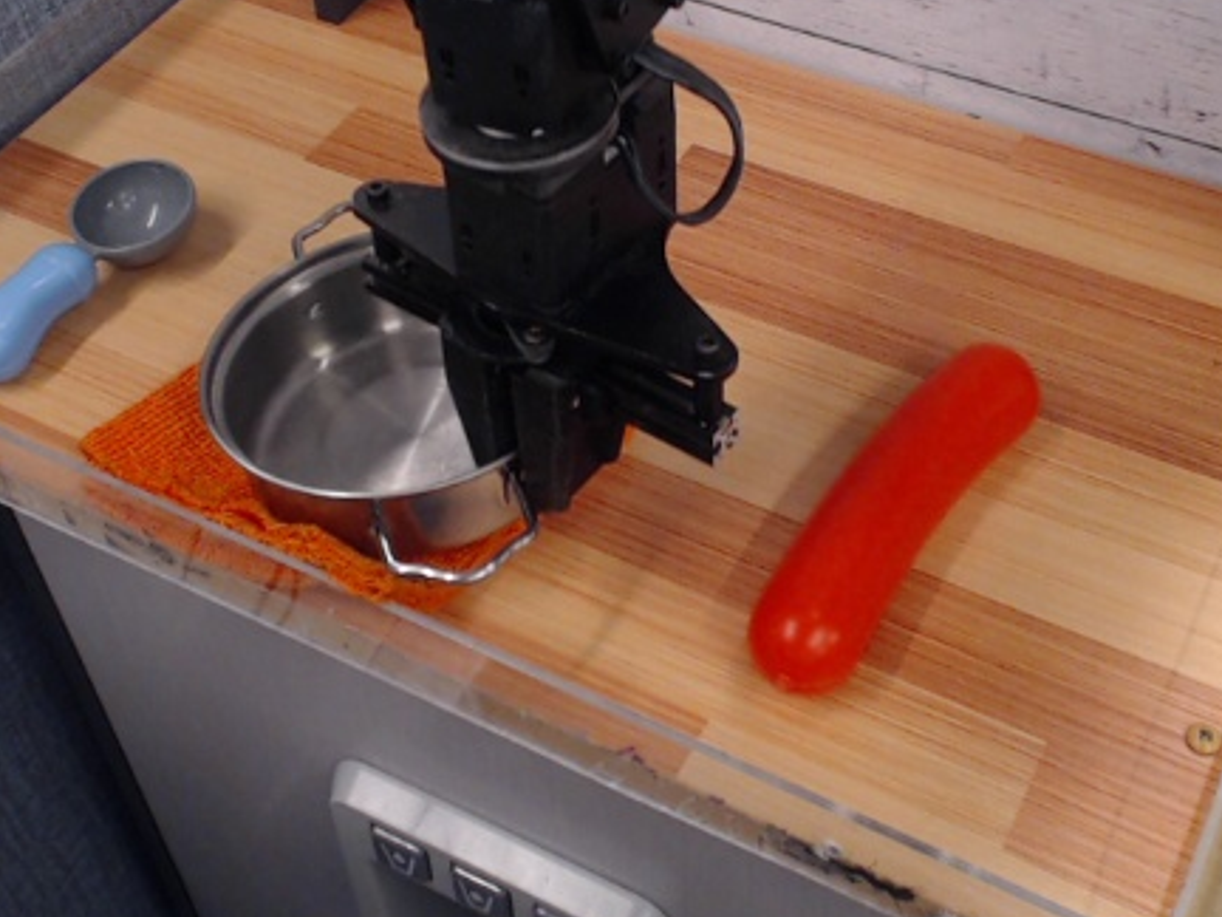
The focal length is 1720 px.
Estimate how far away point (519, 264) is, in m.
0.362
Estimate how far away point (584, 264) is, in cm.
36.7
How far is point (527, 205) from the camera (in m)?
0.348
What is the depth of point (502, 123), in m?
0.339
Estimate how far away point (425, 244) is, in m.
0.385
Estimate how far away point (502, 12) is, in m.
0.320
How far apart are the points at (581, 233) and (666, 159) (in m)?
0.030
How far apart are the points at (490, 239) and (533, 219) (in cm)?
1.7
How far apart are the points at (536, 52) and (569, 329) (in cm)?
6.8
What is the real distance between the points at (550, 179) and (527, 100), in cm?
1.8
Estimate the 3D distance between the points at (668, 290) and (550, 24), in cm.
7.5
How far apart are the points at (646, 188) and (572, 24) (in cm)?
5.7
